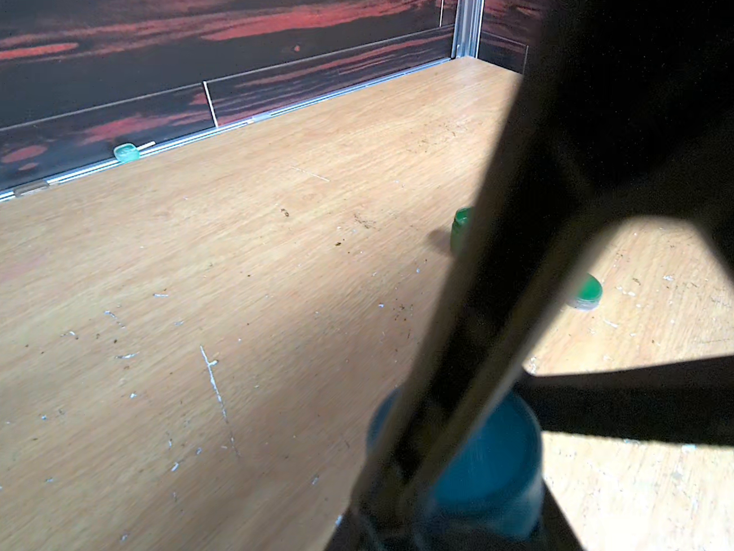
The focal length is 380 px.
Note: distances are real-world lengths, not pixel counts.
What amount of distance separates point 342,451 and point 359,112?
17.16 inches

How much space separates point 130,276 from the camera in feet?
1.104

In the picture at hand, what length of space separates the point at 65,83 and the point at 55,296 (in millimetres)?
224

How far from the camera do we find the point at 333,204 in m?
0.390

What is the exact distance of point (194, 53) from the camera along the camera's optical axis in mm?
479

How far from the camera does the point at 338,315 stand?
0.293m

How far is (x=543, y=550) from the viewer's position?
4.8cm

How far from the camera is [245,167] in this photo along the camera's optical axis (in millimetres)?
440

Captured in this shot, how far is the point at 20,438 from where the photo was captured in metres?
0.254

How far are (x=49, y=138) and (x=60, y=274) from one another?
0.183m

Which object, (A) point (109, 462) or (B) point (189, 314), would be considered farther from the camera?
(B) point (189, 314)

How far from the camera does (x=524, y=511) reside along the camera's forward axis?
2.47 inches

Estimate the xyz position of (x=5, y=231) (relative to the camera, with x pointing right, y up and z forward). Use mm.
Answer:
(-291, 36, 384)

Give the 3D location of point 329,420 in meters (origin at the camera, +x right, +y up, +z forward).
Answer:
(-0.020, -0.081, 0.240)

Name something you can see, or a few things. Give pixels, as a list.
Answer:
- blue paint jar [493,476]

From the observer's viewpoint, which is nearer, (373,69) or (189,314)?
(189,314)

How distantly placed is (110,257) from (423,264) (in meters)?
0.252

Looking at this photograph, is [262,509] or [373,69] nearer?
[262,509]
